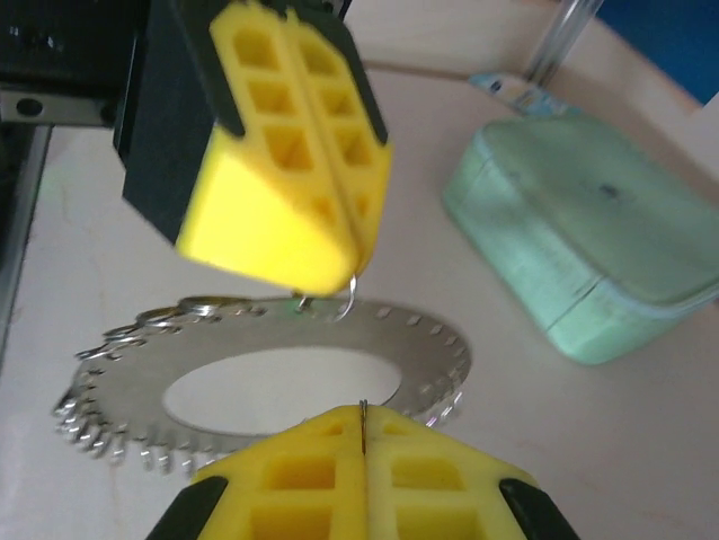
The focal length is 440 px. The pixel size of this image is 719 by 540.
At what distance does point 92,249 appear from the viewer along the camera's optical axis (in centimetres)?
34.7

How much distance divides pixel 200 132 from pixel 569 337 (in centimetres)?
39.2

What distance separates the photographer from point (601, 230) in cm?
39.7

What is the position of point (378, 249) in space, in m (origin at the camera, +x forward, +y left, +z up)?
(0.431, -0.018, 0.020)

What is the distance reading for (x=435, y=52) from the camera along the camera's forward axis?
727mm

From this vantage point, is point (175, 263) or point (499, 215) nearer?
point (175, 263)

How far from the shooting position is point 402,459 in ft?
0.235

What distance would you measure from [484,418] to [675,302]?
182 mm

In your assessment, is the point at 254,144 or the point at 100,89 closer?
the point at 254,144

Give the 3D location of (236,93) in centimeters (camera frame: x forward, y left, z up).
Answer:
(8.7, 2.4, 3.5)

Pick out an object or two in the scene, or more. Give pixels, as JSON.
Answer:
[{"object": "keyring", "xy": [433, 339]}]

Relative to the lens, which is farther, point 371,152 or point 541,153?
point 541,153

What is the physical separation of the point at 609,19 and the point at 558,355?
58.5cm

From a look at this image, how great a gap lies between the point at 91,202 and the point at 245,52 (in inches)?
13.54

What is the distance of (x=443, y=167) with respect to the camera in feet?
1.802

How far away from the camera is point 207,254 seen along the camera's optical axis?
0.317 feet

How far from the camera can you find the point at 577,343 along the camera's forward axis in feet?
1.294

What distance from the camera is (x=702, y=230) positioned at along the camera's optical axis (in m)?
0.440
